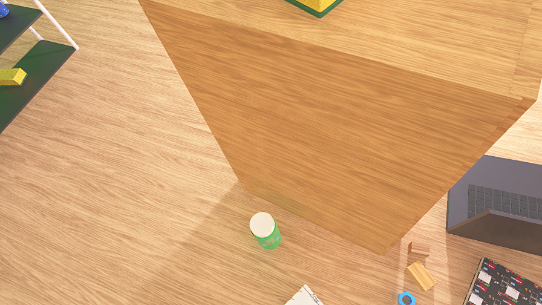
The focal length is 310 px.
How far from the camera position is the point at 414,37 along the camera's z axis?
27.0cm

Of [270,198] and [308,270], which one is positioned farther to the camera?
[270,198]

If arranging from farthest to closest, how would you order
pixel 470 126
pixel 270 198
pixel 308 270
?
pixel 270 198
pixel 308 270
pixel 470 126

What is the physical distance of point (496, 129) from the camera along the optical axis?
0.865 feet

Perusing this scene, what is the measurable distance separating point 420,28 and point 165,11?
273 millimetres

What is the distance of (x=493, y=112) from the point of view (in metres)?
0.247

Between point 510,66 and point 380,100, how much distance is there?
10.2 centimetres

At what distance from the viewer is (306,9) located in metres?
0.302

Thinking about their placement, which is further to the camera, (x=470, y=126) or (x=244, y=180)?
(x=244, y=180)

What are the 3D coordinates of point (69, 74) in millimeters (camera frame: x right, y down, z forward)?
(-806, -314, 1231)

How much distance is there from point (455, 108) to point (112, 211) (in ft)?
3.027

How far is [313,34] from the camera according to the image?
28.9 cm

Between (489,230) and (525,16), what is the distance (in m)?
0.525

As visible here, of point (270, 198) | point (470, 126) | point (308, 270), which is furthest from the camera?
point (270, 198)

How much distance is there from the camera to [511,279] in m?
0.672

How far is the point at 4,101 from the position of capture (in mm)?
1193

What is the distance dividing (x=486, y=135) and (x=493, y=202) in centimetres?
62.7

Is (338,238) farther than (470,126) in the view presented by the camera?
Yes

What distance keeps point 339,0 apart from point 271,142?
257 mm

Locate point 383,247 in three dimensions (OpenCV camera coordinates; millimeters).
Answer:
(249, 210, 681)

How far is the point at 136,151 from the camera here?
1001 millimetres

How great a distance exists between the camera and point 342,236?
0.774 metres

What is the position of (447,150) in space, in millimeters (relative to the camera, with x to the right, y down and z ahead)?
(180, -2, 313)
